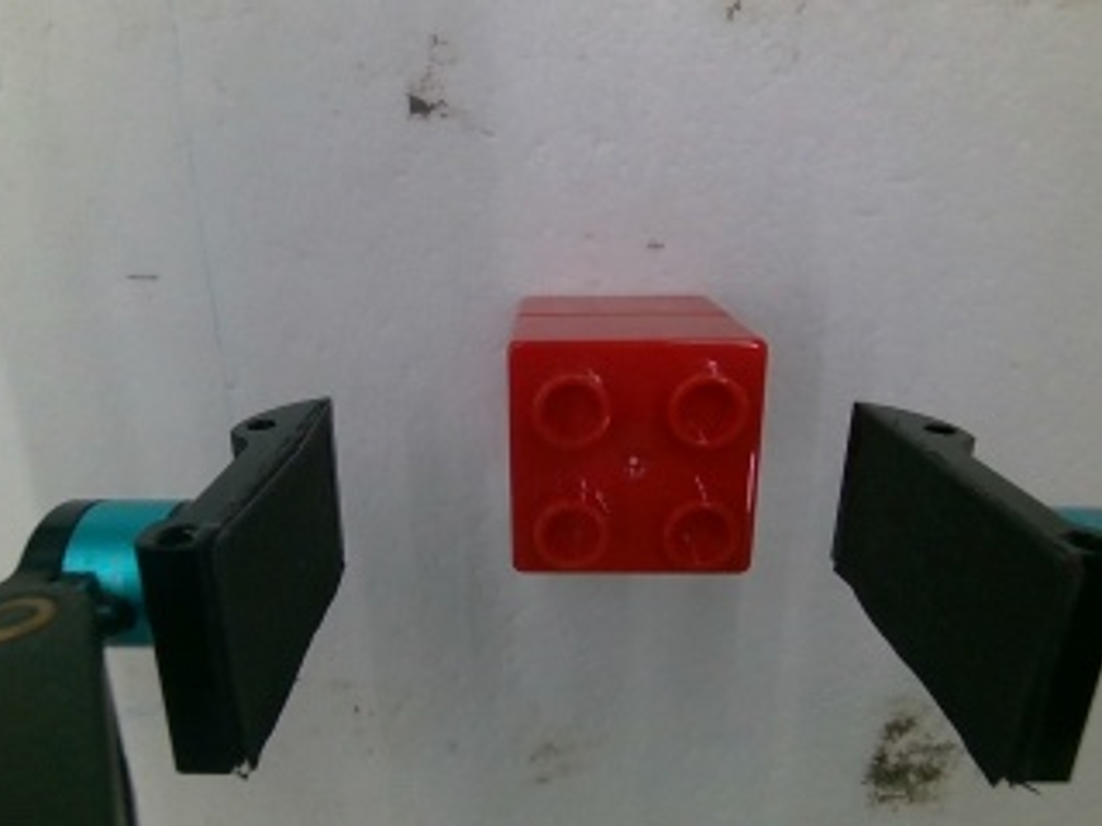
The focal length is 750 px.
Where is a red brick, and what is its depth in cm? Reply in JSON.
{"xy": [631, 431], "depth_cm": 8.7}
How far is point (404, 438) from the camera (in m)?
0.132
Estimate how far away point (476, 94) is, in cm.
11.6
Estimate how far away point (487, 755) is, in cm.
15.0
